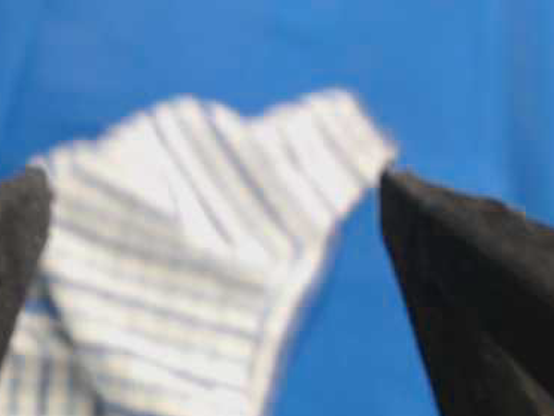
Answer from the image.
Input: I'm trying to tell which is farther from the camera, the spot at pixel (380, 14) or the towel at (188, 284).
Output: spot at pixel (380, 14)
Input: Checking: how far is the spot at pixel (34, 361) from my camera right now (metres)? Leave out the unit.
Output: 0.443
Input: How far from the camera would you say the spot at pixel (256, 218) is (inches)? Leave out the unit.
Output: 19.1
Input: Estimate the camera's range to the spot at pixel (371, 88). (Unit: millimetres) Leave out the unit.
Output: 534
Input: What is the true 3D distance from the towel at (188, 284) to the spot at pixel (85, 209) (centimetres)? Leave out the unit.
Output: 6.6
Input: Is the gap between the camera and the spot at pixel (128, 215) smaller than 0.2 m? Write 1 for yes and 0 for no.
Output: 0
